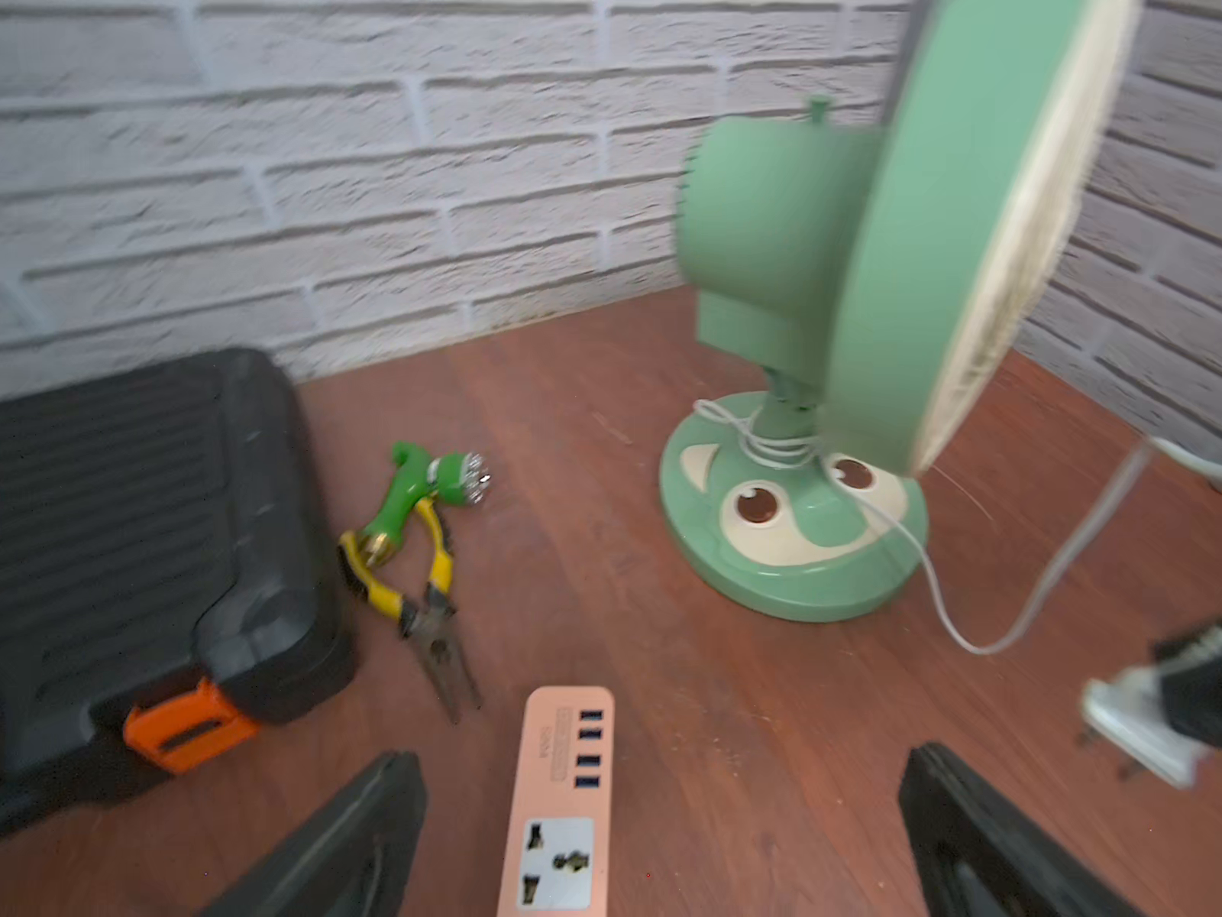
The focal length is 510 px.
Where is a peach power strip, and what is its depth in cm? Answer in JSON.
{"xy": [557, 848], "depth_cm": 24.0}
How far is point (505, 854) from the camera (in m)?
0.261
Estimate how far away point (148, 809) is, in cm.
26.0
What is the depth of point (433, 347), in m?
0.552
